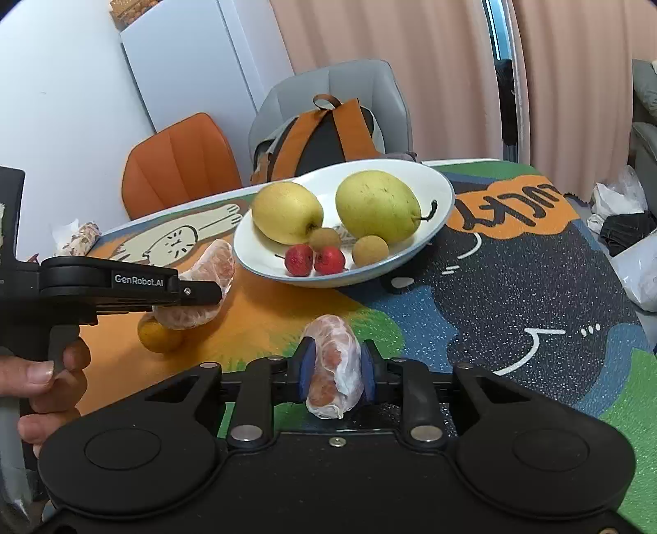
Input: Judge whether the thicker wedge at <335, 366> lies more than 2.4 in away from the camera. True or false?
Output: true
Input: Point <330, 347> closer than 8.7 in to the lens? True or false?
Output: true
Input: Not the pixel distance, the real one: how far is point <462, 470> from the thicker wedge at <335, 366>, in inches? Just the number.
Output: 3.3
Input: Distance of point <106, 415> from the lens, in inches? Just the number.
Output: 2.0
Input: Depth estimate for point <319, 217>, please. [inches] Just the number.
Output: 11.0
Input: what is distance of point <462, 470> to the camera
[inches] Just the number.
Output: 1.7
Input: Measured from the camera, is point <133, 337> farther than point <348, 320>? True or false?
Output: true
